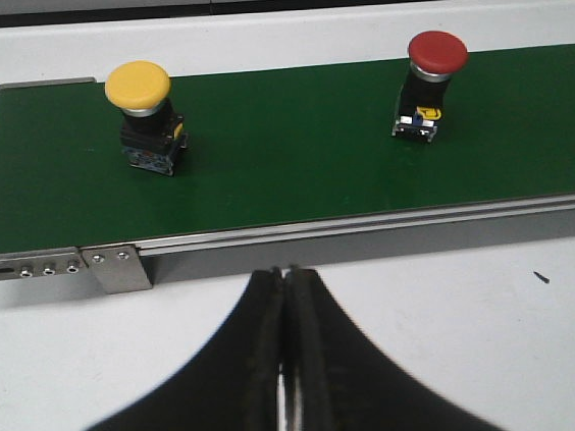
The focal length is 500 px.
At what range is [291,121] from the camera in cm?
38.0

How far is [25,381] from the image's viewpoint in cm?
34.4

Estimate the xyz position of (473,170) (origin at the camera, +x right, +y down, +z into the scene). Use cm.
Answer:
(13.3, -3.2, 35.8)

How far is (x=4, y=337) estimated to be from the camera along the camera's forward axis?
35.9 cm

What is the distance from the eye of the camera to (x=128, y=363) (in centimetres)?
35.3

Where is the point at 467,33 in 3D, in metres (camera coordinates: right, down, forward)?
(0.198, -0.201, 0.545)

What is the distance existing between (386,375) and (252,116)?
1.067 ft

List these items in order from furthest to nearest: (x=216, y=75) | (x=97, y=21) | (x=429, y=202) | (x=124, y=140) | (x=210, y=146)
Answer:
1. (x=97, y=21)
2. (x=216, y=75)
3. (x=210, y=146)
4. (x=429, y=202)
5. (x=124, y=140)

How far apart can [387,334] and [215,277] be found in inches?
5.32

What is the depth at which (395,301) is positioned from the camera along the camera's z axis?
38.3 centimetres

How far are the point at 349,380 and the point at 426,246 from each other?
35.1 cm

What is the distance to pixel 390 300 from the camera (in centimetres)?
38.3

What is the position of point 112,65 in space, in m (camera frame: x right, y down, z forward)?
(-0.178, -0.153, 0.503)

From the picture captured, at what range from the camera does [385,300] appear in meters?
0.383

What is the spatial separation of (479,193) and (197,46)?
1.087ft

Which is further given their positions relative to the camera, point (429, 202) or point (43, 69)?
point (43, 69)

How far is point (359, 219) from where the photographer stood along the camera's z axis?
13.34 inches

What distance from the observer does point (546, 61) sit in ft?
1.375

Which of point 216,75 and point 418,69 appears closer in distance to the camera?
point 418,69

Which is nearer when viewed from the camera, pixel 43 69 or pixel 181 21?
pixel 43 69

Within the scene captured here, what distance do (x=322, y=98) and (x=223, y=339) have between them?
0.329 m

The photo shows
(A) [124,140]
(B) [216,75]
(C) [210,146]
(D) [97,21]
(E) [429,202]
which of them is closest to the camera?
(A) [124,140]

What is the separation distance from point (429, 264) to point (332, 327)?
327mm
